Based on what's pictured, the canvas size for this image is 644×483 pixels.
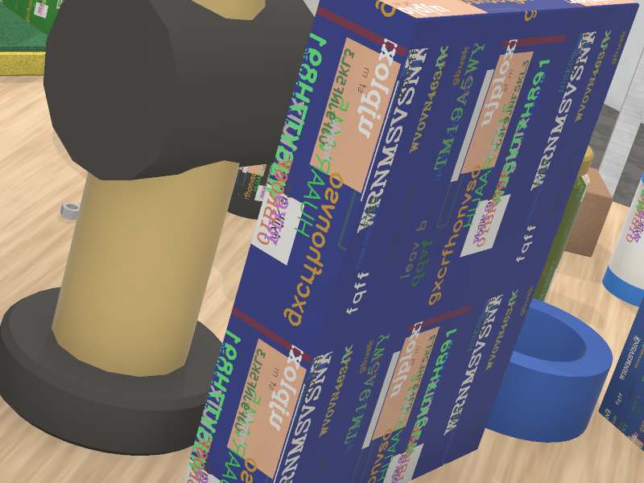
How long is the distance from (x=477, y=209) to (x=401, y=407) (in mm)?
117

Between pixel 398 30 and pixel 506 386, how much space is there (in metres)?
0.343

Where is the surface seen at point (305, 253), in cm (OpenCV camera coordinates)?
(-0.8, 0.5, 73.9)

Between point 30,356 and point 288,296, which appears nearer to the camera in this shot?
point 288,296

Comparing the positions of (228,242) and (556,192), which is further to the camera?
(228,242)

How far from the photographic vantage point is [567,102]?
0.831m

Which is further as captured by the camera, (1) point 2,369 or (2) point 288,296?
(1) point 2,369

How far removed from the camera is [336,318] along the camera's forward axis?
74.5 cm

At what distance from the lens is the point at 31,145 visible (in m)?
1.194

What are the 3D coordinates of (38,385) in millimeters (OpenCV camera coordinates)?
(-149, 75, 829)

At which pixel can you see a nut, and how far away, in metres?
[69,210], 1.090 metres

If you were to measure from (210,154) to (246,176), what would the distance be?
377 mm

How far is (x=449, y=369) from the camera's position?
0.869 m

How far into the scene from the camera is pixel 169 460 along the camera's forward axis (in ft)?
2.785

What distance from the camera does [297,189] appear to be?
28.97 inches

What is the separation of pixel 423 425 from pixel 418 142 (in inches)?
8.20

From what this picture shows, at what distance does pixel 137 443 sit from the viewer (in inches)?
32.88

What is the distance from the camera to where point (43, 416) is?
2.731ft
